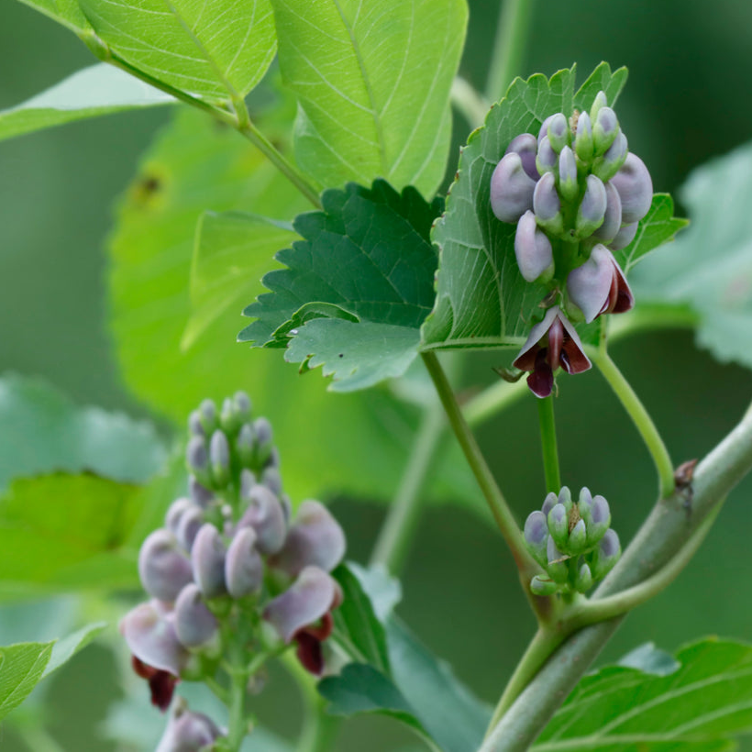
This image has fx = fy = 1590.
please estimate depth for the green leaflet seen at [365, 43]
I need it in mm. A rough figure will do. ~230 millimeters
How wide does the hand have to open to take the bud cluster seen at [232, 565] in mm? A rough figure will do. ~32 millimeters
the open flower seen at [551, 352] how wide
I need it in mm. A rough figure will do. ~11 millimeters
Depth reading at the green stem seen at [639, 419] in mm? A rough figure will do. ~240 millimeters
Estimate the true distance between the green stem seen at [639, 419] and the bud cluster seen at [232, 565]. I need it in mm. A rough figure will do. ~69 millimeters
